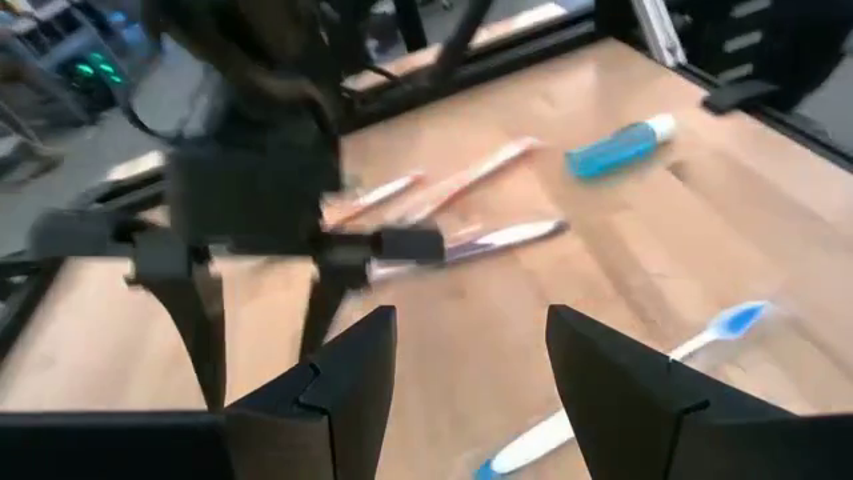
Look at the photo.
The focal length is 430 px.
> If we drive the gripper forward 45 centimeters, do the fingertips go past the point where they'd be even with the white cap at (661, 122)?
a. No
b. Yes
b
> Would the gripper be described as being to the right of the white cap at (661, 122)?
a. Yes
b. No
b
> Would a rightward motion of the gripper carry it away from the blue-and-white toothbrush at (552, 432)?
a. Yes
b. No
b
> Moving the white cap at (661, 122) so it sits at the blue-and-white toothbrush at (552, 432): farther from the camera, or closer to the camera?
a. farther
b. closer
b
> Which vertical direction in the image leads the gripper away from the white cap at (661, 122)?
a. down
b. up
a
